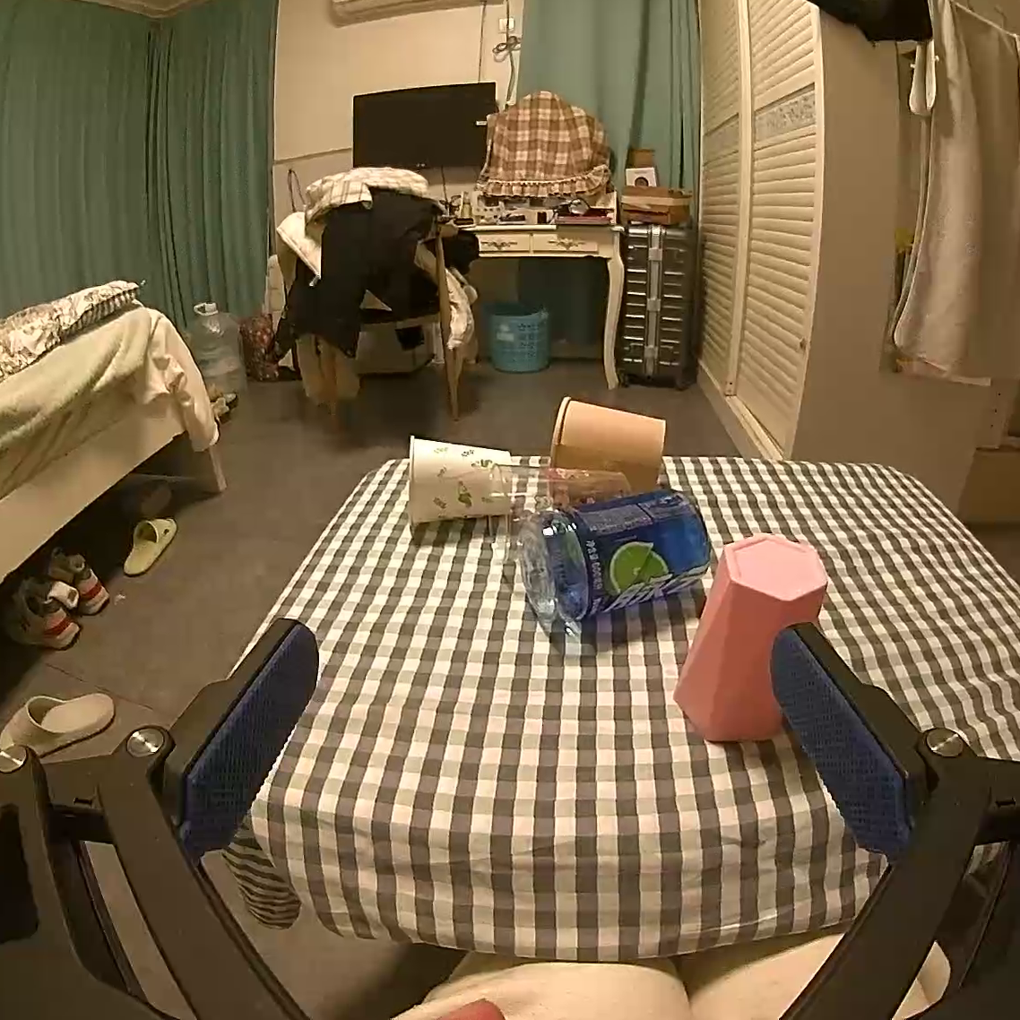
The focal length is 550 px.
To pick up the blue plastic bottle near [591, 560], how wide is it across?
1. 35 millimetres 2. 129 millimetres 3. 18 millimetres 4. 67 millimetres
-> 4.
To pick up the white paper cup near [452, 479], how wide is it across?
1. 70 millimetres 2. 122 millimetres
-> 1.
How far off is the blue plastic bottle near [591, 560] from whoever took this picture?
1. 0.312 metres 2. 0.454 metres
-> 1.
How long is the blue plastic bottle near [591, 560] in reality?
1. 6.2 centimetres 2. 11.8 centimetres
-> 2.
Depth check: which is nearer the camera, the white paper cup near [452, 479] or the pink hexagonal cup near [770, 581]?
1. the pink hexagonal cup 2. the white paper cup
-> 1.
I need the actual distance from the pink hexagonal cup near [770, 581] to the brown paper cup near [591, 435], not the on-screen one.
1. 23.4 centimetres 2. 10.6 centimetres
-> 1.
